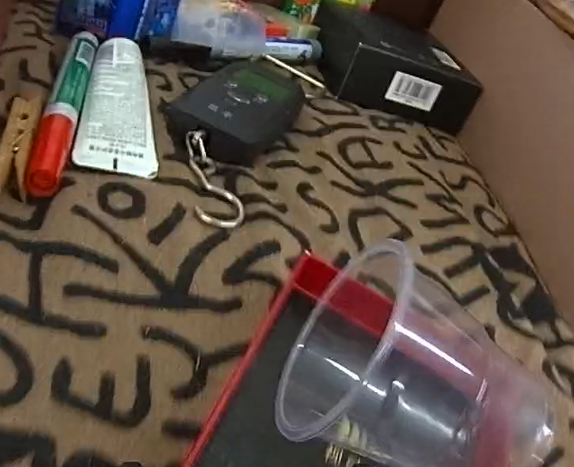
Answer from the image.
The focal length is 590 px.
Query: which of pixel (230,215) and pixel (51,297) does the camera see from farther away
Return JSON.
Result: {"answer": "pixel (230,215)"}
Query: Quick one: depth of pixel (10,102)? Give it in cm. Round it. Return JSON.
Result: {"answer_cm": 26}
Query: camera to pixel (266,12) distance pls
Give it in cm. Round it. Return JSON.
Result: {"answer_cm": 43}
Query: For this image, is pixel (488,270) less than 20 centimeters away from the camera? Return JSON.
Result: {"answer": false}
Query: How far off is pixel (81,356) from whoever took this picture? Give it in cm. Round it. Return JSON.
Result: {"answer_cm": 17}
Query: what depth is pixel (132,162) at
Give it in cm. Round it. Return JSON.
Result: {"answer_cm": 25}
